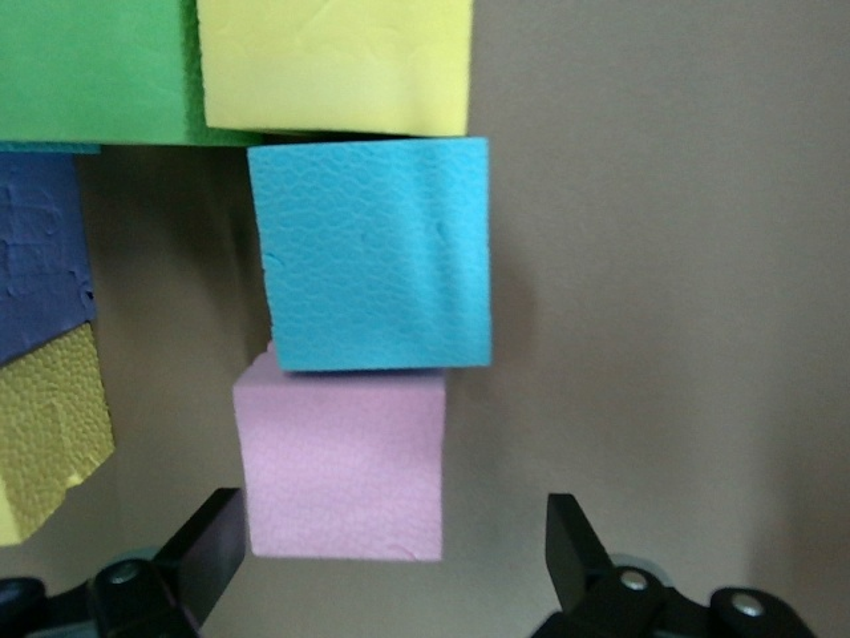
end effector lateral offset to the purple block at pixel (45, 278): left 4.7 in
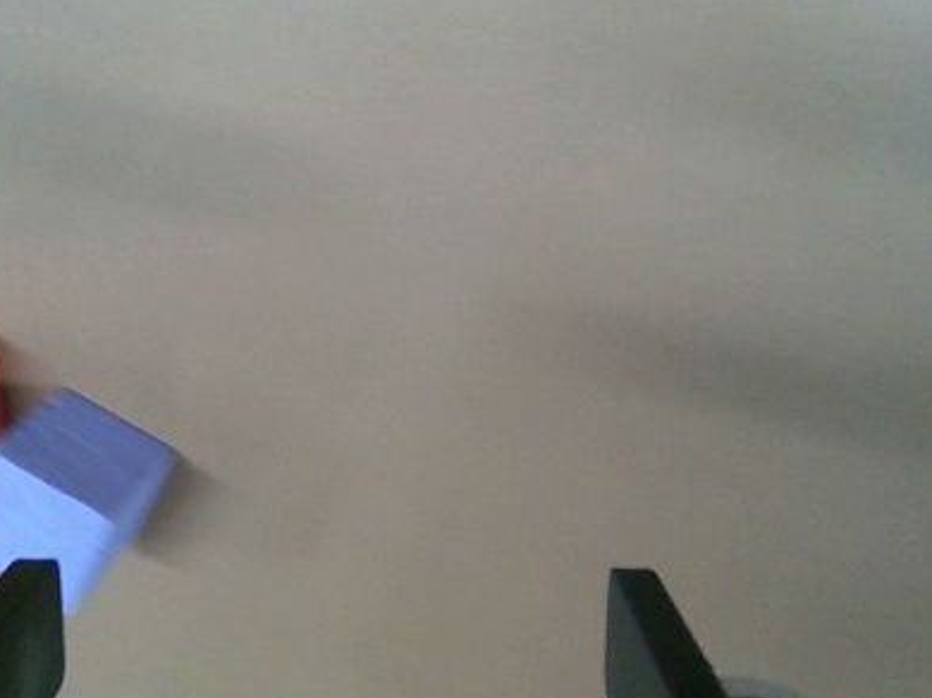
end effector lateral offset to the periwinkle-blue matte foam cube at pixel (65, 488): left 4.9 in
